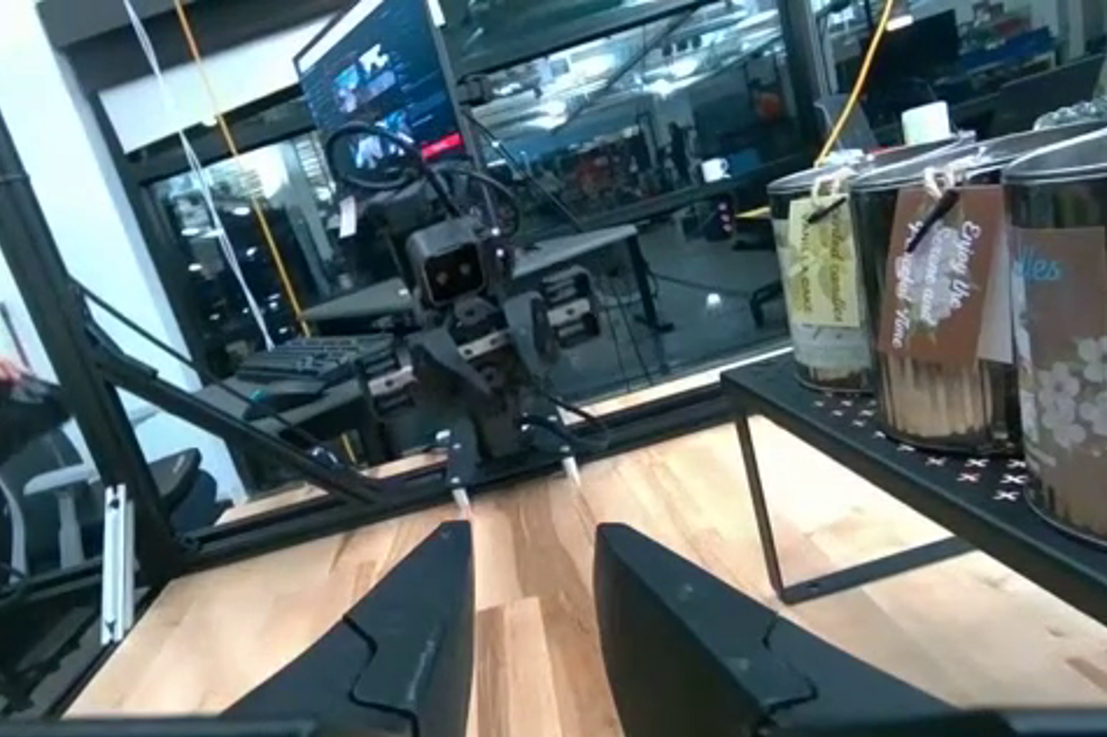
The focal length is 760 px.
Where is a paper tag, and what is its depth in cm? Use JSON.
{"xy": [933, 323], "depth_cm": 23.3}
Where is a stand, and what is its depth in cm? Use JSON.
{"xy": [963, 490], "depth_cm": 22.6}
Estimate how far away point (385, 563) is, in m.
0.650
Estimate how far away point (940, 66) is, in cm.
333.0
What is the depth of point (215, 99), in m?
3.239
